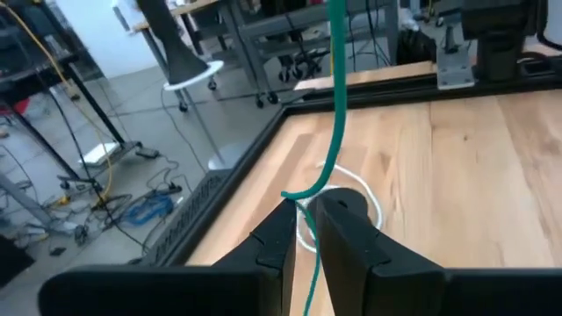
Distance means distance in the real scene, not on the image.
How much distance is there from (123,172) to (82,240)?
0.773 meters

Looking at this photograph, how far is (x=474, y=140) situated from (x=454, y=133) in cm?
2.9

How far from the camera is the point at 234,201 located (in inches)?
16.52

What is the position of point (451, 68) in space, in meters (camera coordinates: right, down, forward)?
(0.289, -0.158, 0.484)

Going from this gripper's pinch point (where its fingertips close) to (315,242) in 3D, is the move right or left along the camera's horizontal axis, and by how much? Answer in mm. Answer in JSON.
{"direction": "right", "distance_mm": 25}

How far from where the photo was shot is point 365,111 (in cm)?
51.0

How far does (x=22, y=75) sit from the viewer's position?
1.908m

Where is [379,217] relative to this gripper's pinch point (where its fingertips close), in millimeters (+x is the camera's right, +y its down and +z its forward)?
(95, 42, 199)

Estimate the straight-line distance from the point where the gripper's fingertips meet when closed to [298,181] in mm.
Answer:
301

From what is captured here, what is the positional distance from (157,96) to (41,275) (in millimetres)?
2745

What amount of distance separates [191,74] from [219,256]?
1519mm

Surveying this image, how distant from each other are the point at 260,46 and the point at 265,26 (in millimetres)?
427

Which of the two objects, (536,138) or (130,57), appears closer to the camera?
(536,138)

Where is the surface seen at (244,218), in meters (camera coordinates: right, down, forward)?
(-0.052, 0.077, 0.383)

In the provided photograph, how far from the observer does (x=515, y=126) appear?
1.177ft

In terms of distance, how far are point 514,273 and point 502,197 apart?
0.317m

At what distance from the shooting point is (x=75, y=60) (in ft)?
6.816

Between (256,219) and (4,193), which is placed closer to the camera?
(256,219)

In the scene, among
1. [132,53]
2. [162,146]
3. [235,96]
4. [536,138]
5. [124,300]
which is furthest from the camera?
[132,53]

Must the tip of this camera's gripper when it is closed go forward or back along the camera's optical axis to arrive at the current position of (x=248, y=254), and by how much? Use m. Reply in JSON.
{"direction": "back", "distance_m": 0.047}

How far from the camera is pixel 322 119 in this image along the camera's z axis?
53.2cm

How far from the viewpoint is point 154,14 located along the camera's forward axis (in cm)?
150.3

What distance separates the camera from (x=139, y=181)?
223.7 centimetres

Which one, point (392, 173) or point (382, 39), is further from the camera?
point (382, 39)

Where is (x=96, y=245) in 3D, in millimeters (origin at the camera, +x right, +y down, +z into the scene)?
(-1157, 523, 1742)

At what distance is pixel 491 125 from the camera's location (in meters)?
0.376

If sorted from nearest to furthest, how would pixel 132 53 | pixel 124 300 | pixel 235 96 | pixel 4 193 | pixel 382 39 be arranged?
pixel 124 300 → pixel 382 39 → pixel 4 193 → pixel 235 96 → pixel 132 53
